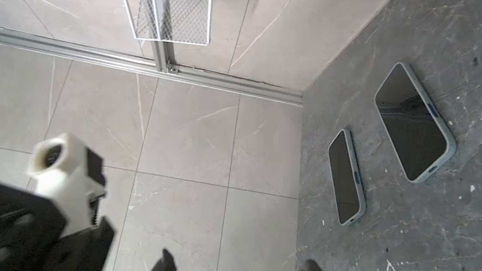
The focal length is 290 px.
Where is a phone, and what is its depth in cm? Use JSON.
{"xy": [424, 145], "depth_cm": 33.8}
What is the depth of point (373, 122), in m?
0.464
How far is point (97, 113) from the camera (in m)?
0.808
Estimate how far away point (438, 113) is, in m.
0.335
